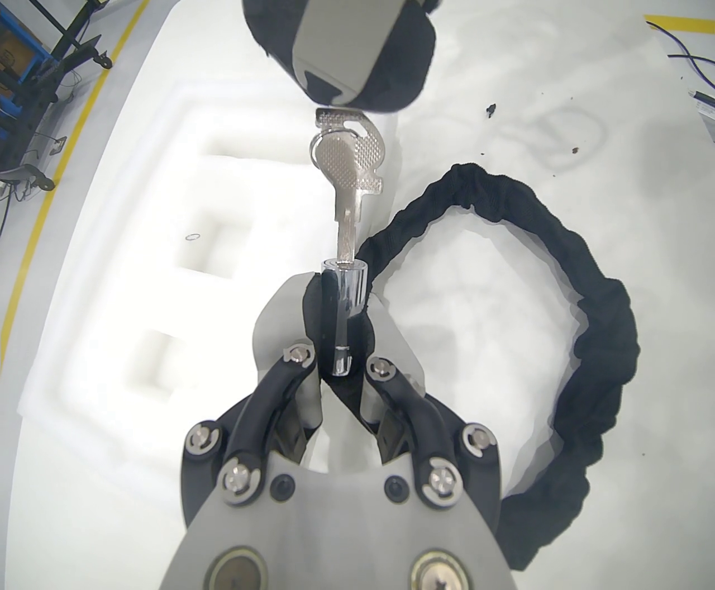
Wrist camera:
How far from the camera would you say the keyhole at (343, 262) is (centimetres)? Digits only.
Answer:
11.4
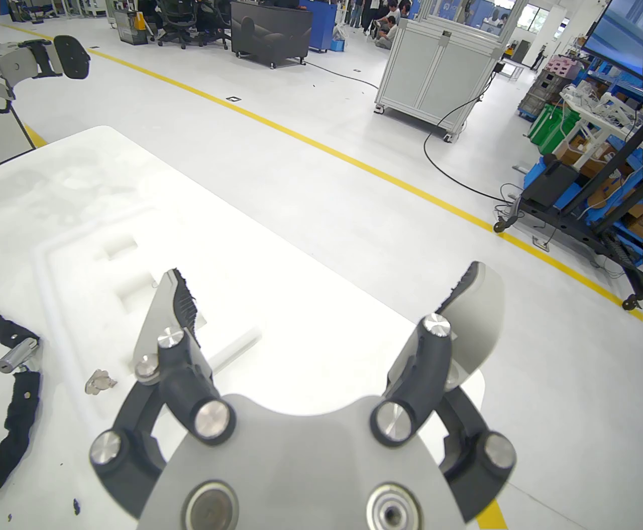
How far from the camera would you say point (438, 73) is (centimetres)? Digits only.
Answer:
207.7
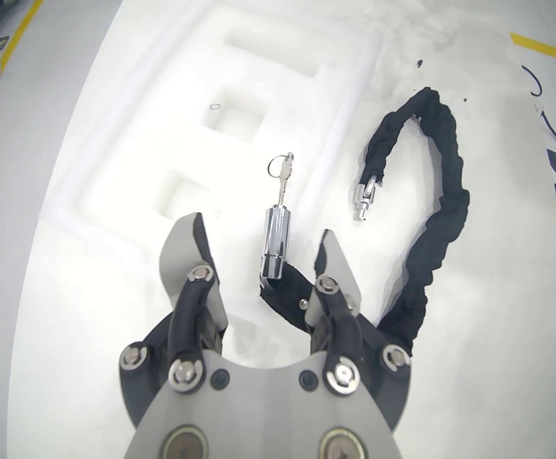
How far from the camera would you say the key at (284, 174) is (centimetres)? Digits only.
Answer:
17.5
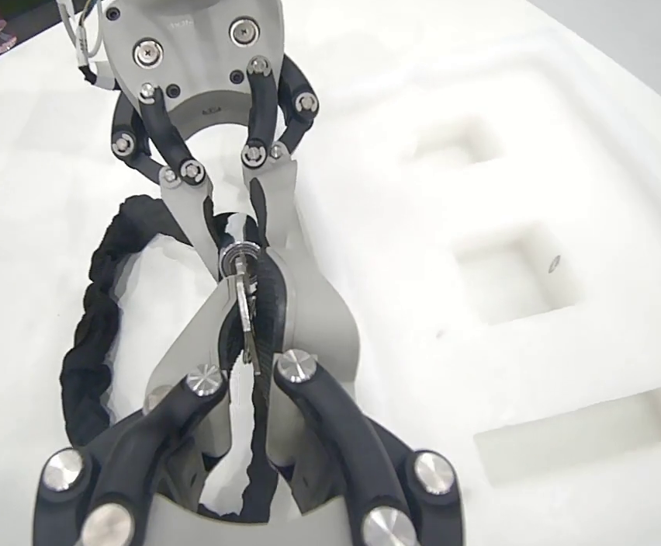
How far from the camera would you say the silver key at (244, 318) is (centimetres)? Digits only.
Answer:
11.2
